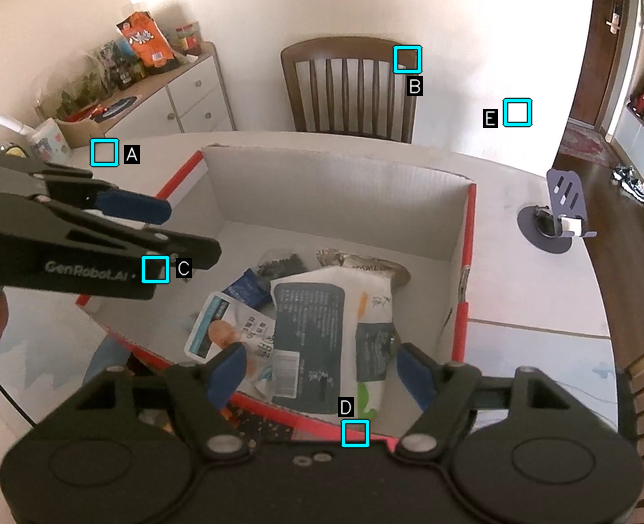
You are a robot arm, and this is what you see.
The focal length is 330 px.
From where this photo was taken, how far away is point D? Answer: Around 14.5 centimeters
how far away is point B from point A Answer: Around 87.1 centimeters
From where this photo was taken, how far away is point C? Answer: Around 12.1 centimeters
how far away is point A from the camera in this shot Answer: Around 62.0 centimeters
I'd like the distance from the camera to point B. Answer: Around 83.6 centimeters
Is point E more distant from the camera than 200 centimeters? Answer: No
